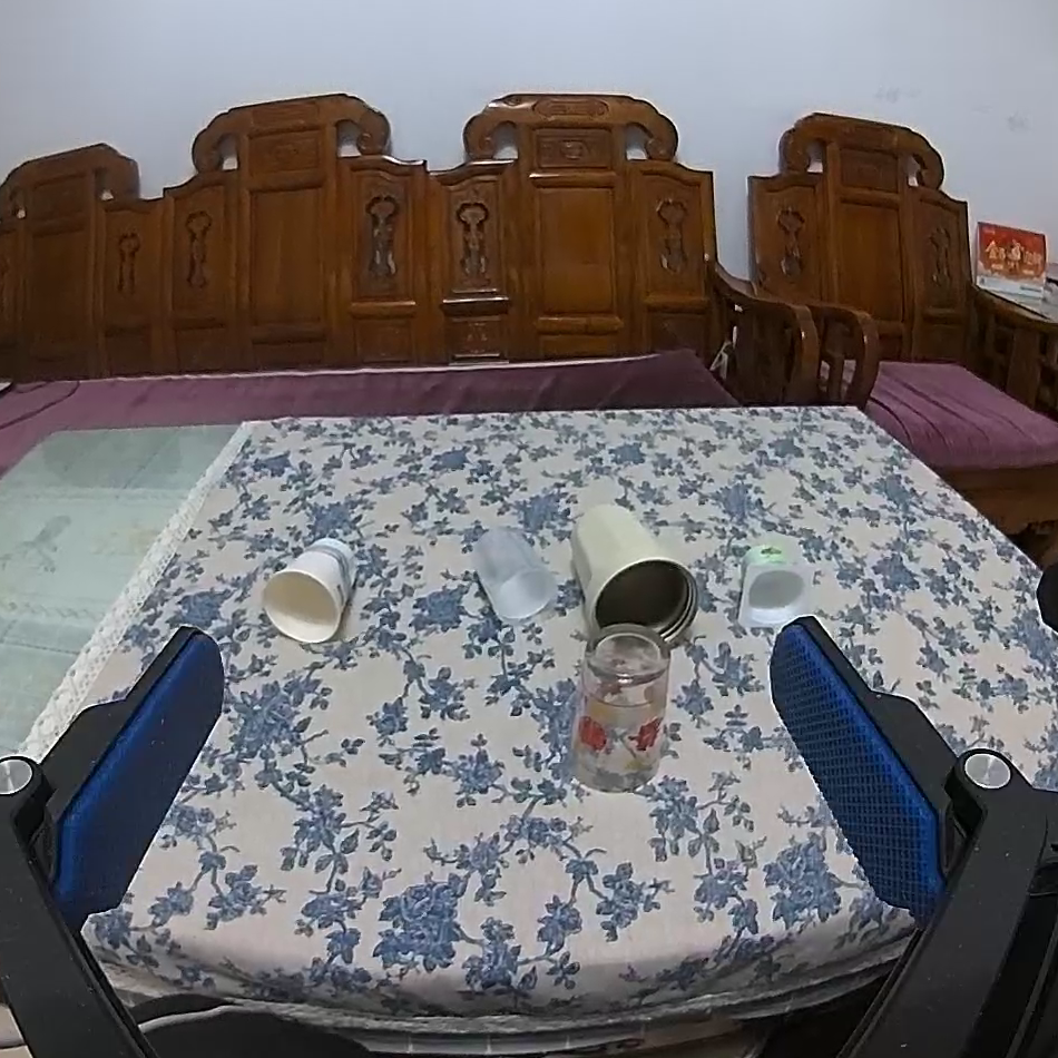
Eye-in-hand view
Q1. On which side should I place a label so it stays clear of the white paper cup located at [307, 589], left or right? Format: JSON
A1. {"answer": "right"}

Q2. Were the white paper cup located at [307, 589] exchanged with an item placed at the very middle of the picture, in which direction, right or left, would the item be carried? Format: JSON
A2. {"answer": "left"}

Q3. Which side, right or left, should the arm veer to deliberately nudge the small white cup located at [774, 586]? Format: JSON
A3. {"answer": "right"}

